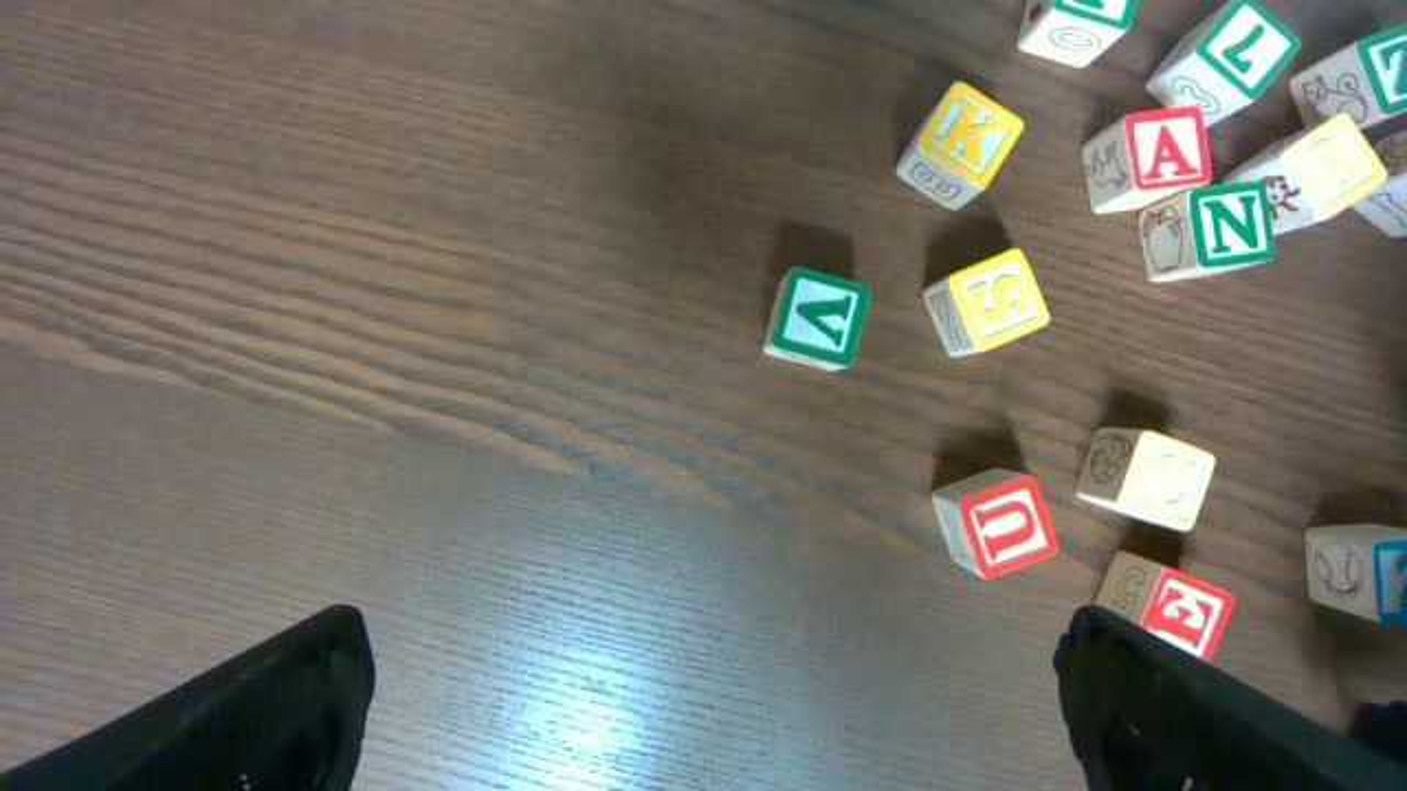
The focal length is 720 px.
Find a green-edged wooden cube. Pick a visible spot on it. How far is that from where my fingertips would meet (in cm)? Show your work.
Where the fingertips would meet: pixel (701, 650), depth ≈ 9.5 cm
Green-edged wooden cube: pixel (823, 299), depth ≈ 25.7 cm
Ahead = object depth − fingertip depth = 25.7 − 9.5 = 16.2 cm
Right of the fingertips ≈ 4.2 cm
Down from the fingertips ≈ -6.9 cm
Straight-line distance = √(ahead² + right² + down²) = √(16.2² + 4.2² + (-6.9)²) = 18.1 cm
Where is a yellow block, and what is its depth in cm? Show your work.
Location: (970, 135)
Opposite edges: (935, 113), (1006, 158)
Size in pixels = √((1006 − 935)² + (158 − 113)²) = 84 px
True size ≈ 3.1 cm
Distance = focal length × true size / size in pixels = 720 × 3.1 / 84 = 26.6 cm
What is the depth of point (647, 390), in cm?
28.6
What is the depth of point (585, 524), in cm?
28.4
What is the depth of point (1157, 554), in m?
0.29
